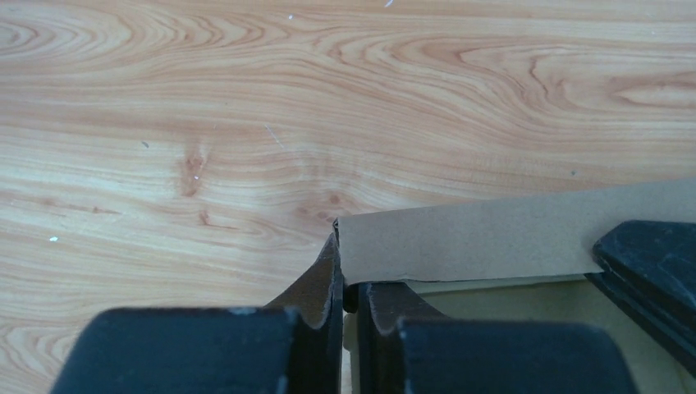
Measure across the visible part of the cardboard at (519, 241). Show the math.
Real size ≈ 2.3 cm
Opposite edges: (515, 199), (524, 279)
Size in pixels = √((524 − 515)² + (279 − 199)²) = 81 px
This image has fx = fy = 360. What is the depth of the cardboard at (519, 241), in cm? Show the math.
Distance from the camera = focal length × real size ÷ size in pixels = 360 × 2.3 ÷ 81 = 10.2 cm
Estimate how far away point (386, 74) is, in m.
0.208
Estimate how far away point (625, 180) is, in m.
0.172
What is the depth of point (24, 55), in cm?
26.3
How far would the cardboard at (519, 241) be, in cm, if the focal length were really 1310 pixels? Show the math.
Distance from the camera = focal length × real size ÷ size in pixels = 1310 × 2.3 ÷ 81 = 37.2 cm
